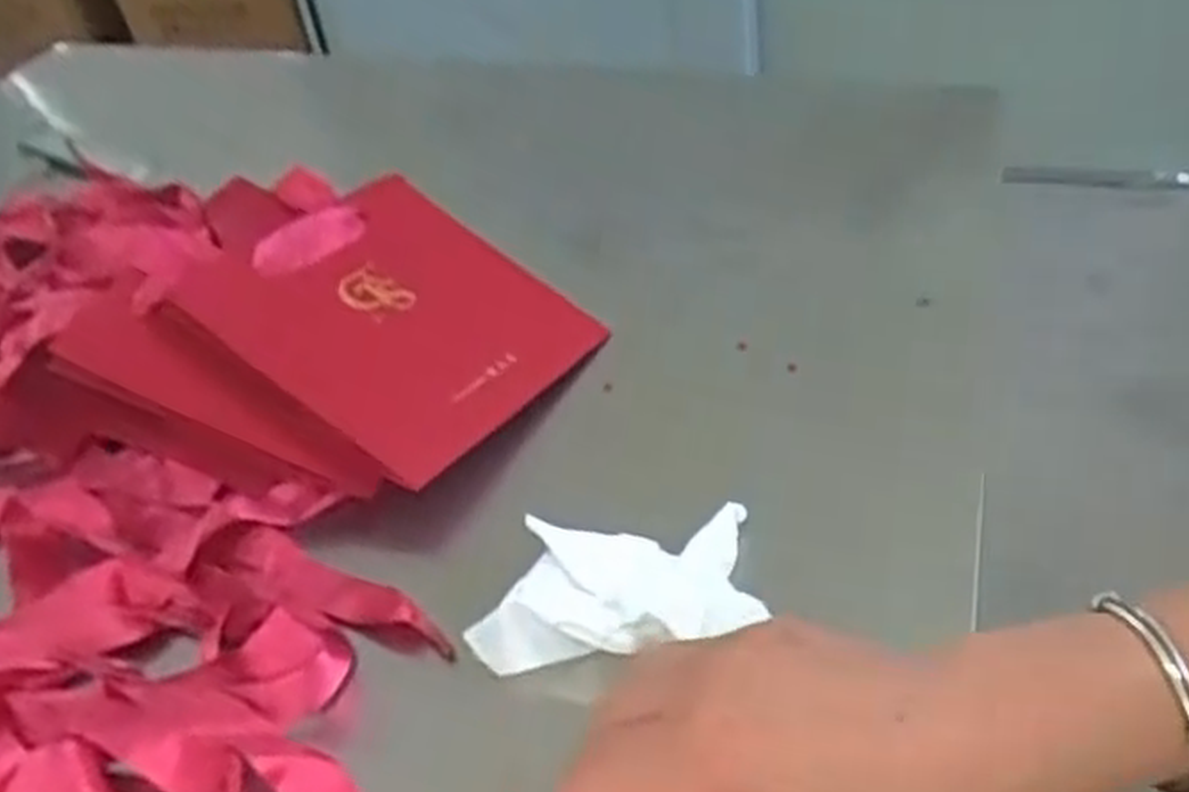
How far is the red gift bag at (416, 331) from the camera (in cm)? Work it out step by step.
Edges: (199, 269), (447, 470)
Real span ≈ 14.5 cm
Span in the image = √((447 − 199)² + (470 − 269)²) = 319 px
Focal length ≈ 1140 px
Distance from the camera = focal length × real span / span in the image = 1140 × 14.5 / 319 = 51.8 cm
